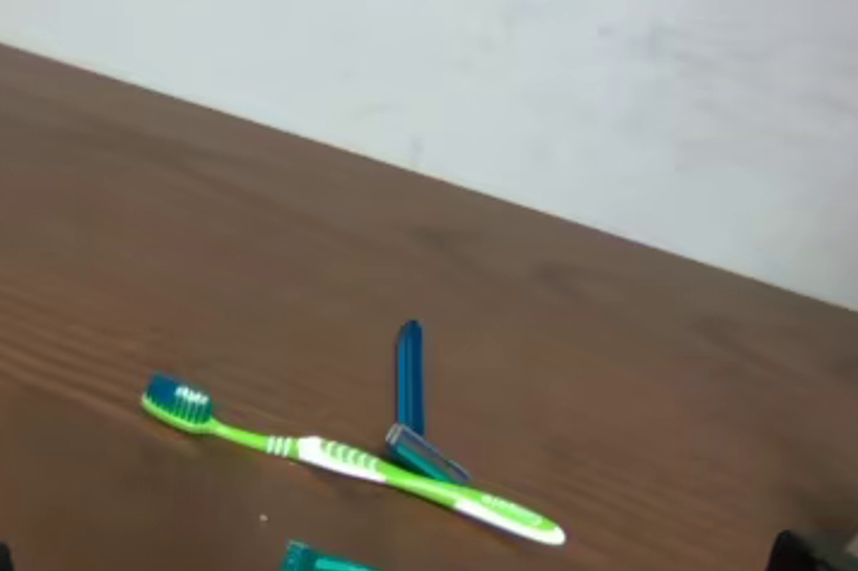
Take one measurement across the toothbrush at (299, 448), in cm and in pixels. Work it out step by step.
Actual size ≈ 18.3 cm
Edge pixels: (147, 393), (559, 543)
Size in the image = sqrt((559 - 147)^2 + (543 - 393)^2) = 438 px
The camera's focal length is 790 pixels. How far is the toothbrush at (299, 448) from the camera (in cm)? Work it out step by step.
Depth = focal length * actual size / size in the image = 790 * 18.3 / 438 = 33.0 cm
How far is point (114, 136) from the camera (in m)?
0.54
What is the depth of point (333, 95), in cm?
59.9
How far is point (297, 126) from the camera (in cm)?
61.8
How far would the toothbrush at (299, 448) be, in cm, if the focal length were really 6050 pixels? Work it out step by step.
Depth = focal length * actual size / size in the image = 6050 * 18.3 / 438 = 252.8 cm
